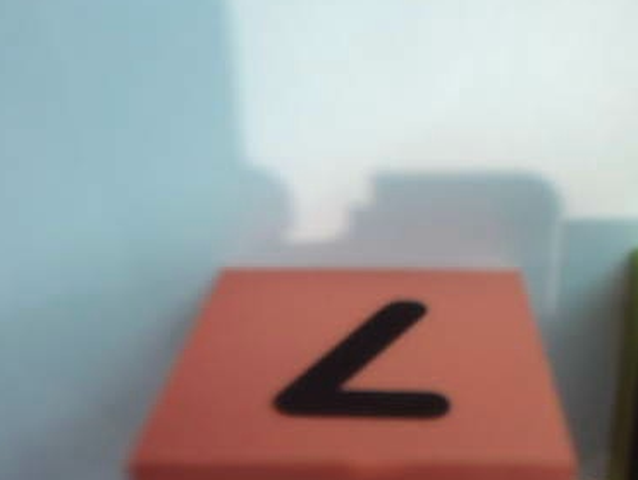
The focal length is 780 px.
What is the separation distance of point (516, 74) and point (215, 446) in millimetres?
69

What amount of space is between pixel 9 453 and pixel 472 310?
93 mm

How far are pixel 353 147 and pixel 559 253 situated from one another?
1.54 inches

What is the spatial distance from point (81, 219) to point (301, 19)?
4.9 cm

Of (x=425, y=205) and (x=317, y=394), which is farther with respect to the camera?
(x=425, y=205)

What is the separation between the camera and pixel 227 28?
0.117m

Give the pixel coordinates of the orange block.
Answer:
(353, 453)

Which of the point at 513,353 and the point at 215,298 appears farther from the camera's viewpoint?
the point at 215,298

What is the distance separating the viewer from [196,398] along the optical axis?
96 mm

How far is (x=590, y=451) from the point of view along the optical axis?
14.2cm

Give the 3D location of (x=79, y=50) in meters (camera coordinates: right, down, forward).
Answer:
(-0.035, -0.028, 0.121)

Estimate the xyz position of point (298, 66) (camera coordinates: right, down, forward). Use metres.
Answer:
(-0.003, -0.026, 0.118)

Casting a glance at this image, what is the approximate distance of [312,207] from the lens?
128 mm

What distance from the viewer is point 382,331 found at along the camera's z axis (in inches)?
4.33

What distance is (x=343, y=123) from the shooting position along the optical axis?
0.121 metres

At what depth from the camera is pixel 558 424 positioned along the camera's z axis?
0.088 meters

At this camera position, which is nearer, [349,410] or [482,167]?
[349,410]

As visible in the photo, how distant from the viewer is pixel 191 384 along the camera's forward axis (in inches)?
3.92
